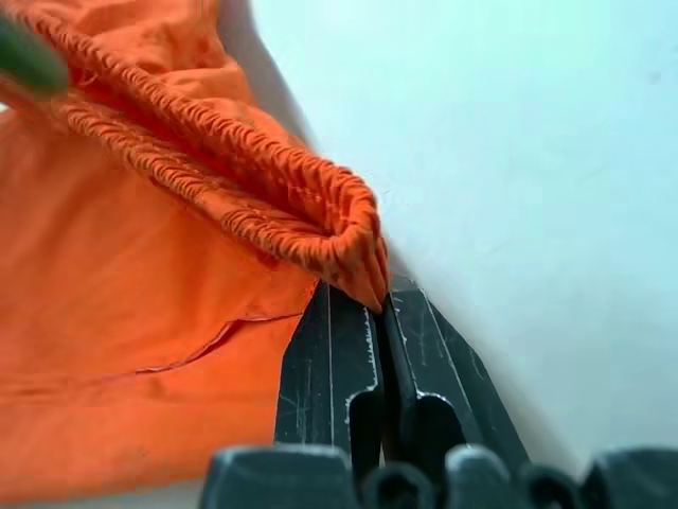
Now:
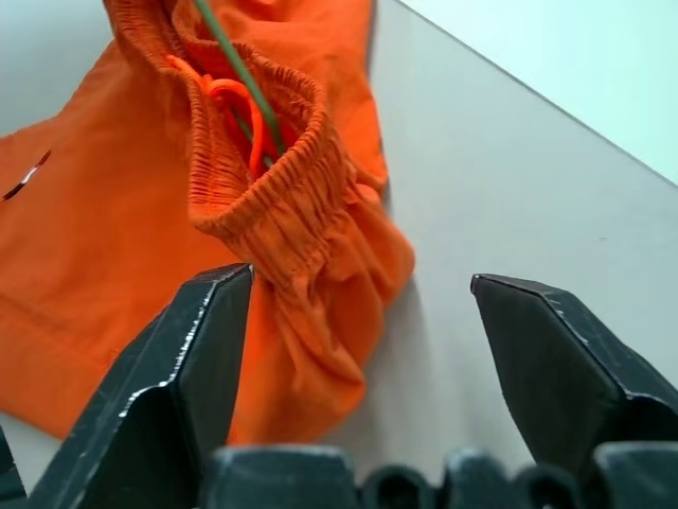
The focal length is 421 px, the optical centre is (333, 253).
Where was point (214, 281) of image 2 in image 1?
on the gripper
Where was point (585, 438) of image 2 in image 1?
on the gripper
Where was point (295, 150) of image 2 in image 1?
moved
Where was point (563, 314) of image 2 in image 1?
on the gripper
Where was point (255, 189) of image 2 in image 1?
moved
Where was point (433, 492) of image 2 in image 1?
on the gripper
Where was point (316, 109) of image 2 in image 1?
moved
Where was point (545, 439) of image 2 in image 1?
on the gripper
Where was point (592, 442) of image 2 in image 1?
on the gripper
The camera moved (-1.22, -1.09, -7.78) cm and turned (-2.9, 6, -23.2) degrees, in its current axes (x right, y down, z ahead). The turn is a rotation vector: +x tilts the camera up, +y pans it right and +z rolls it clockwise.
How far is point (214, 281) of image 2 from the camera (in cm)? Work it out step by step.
Match in image 1: it moves with the camera, so can't triangulate
Estimated depth: about 7.8 cm
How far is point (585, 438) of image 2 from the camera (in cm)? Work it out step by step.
Match in image 1: it moves with the camera, so can't triangulate
Estimated depth: about 6.3 cm
